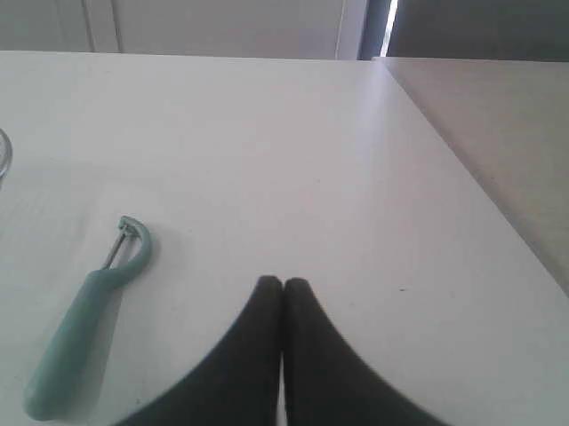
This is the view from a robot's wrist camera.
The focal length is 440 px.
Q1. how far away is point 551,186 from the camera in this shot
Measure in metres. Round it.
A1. Around 0.46 metres

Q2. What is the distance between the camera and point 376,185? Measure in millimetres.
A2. Around 436 millimetres

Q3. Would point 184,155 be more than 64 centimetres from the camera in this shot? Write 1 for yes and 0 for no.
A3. 0

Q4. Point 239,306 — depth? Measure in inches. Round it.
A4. Around 12 inches

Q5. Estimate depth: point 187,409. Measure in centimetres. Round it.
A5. Around 6 centimetres

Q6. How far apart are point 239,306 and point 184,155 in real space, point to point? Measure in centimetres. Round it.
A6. Around 21 centimetres

